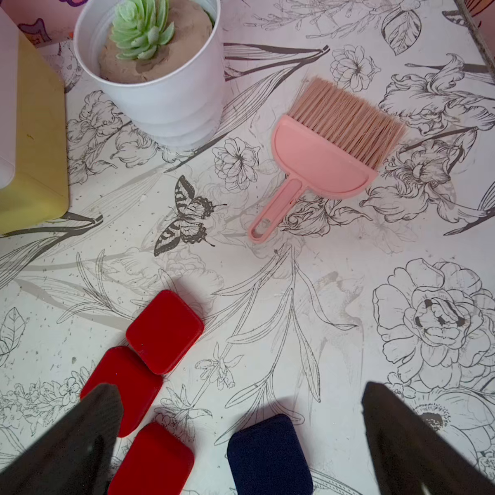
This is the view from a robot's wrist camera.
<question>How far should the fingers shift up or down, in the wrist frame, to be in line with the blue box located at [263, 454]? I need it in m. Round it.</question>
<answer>0.15 metres down</answer>
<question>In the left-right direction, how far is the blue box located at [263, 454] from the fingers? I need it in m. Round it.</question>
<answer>0.02 metres to the right</answer>
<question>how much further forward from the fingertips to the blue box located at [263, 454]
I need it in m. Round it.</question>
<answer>0.07 metres</answer>
